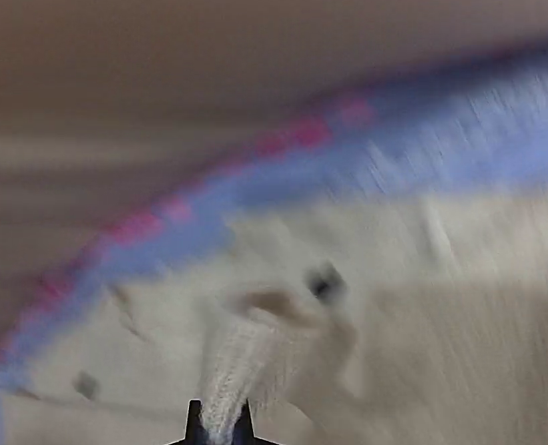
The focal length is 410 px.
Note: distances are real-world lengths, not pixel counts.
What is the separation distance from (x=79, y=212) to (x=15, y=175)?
87mm

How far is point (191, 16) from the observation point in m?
0.218

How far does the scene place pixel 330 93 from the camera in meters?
0.309

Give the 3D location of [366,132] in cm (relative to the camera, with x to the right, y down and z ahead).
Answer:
(7.4, -7.4, 32.3)

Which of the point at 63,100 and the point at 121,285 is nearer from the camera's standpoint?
the point at 63,100

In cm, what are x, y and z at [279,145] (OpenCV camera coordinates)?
(0.6, -7.0, 36.7)

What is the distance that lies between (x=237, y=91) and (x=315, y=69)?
57 mm

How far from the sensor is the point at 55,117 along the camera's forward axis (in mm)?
263

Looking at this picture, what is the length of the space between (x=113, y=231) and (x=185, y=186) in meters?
0.101

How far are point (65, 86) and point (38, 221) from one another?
169 millimetres

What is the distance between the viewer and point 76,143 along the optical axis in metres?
0.288

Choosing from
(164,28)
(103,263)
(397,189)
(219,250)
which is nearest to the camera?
(164,28)

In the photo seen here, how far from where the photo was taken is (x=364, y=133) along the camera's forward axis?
12.74 inches

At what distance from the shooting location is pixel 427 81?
0.304m

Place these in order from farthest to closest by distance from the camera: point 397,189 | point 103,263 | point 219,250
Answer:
point 103,263
point 219,250
point 397,189

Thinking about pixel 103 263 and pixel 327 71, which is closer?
pixel 327 71

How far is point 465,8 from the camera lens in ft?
0.710

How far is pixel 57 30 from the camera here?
0.205m

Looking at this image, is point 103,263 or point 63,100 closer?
point 63,100

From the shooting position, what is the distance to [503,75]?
27.0cm

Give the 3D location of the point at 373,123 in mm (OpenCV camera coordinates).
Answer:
(81, -82, 323)

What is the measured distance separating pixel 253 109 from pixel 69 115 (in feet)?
0.452

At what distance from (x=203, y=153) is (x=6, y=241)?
0.739ft
